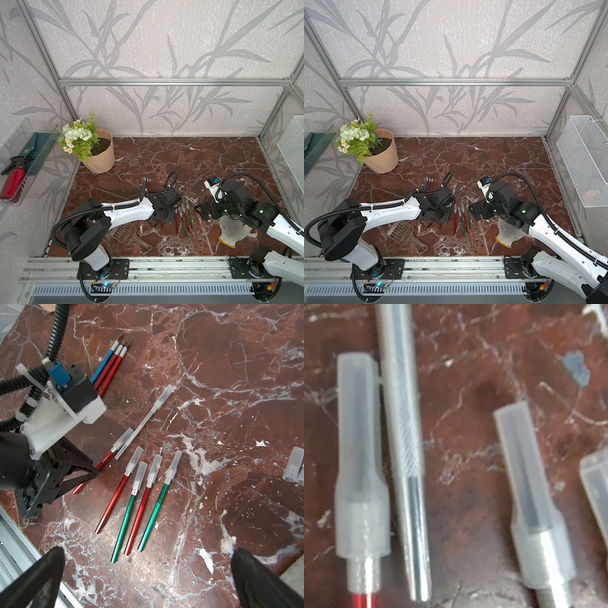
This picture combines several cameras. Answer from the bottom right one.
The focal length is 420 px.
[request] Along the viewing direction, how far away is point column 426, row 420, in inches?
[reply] about 4.1 in
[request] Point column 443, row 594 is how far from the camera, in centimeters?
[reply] about 10.4 cm
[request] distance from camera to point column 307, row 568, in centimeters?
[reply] about 9.6 cm
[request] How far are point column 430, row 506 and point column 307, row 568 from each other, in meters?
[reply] about 0.033 m
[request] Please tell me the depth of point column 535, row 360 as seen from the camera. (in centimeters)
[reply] about 11.0 cm
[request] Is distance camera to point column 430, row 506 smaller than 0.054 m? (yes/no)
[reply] no
